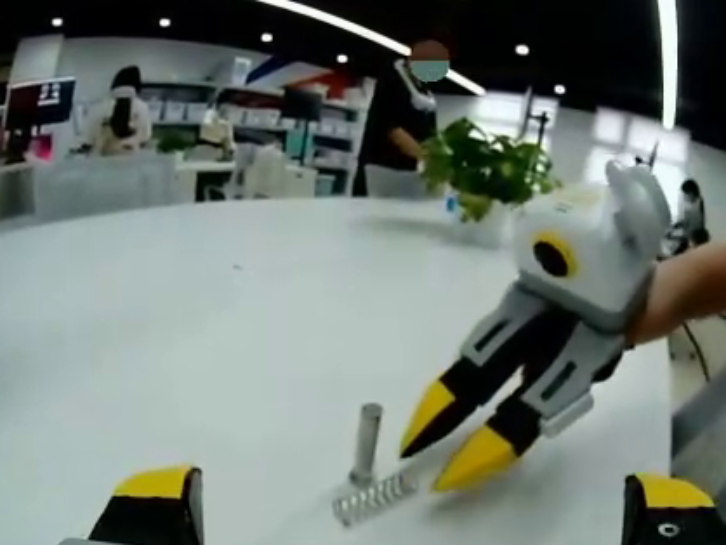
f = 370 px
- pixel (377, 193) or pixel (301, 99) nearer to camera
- Pixel (377, 193)
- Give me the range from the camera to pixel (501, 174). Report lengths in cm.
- 86.1 cm
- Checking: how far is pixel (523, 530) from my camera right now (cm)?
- 16.1 cm
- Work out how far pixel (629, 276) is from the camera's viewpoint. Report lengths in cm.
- 14.5 cm
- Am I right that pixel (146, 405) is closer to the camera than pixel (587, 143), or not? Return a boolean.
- True
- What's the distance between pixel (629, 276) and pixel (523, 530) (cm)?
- 15.7 cm
